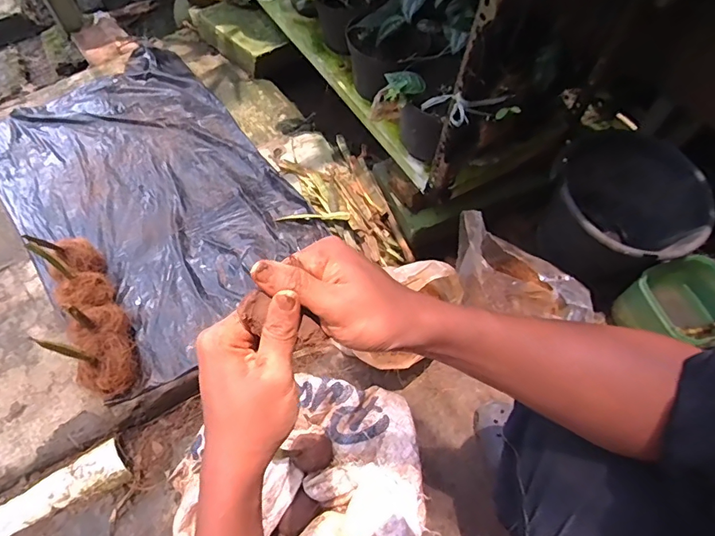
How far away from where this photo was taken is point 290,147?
1.186m

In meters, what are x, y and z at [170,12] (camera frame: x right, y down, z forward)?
(-0.639, -0.870, 1.557)

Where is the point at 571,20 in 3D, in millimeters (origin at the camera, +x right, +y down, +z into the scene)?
(444, -514, 982)

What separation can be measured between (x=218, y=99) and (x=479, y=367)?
1.149 m

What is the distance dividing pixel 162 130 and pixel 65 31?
554 mm

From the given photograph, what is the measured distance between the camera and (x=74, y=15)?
137.0 centimetres

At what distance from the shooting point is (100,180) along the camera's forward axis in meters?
1.122

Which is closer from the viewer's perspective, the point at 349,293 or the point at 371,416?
the point at 349,293

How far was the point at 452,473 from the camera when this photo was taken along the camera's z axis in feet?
2.734

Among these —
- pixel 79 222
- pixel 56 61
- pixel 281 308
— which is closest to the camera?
pixel 281 308

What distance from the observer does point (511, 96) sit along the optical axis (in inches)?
26.47

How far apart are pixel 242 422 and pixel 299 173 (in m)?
0.903

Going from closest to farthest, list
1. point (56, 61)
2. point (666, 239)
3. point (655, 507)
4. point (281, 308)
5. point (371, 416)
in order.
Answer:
1. point (281, 308)
2. point (655, 507)
3. point (371, 416)
4. point (666, 239)
5. point (56, 61)

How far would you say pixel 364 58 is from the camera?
0.967m

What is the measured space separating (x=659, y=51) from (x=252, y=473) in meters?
1.030

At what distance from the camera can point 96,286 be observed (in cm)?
89.5

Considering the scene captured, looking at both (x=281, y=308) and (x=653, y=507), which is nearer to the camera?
(x=281, y=308)

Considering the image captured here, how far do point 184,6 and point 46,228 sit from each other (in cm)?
88.2

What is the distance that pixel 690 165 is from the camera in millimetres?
910

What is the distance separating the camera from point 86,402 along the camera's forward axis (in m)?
0.870

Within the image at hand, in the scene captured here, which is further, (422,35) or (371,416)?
(422,35)

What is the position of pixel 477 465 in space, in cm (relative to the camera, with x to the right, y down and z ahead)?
(21.7, 35.9, 83.7)

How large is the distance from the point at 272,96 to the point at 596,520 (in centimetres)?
120.7
